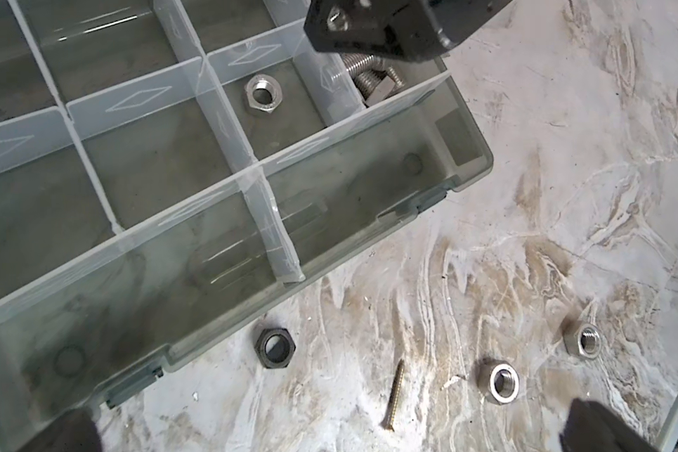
Is the black nut near 275,345 more than 0.1 m distant from the gripper fingertips along a straight line?
Answer:
Yep.
If the robot moves its gripper to the right, does the gripper move toward the silver nut near 261,87?
Answer:
Nope.
To get the black nut near 275,345 onto the silver nut near 261,87, is the required image direction down or up?
Answer:
Up.
